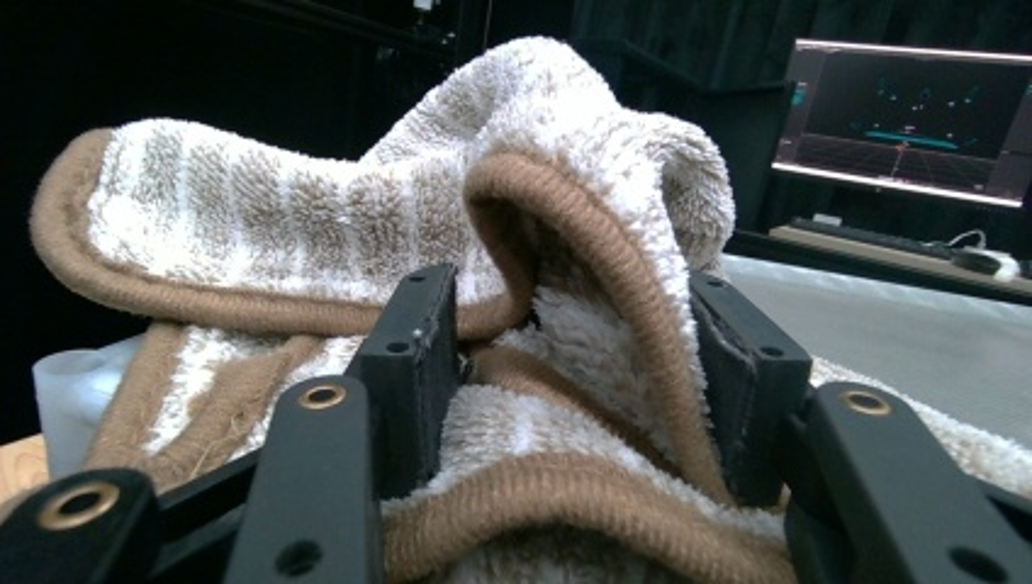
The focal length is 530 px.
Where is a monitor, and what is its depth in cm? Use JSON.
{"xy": [909, 120], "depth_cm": 131.5}
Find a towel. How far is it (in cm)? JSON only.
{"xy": [244, 239], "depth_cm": 17.7}
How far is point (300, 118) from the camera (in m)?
1.24
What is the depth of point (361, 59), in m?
1.29
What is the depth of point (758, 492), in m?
0.08
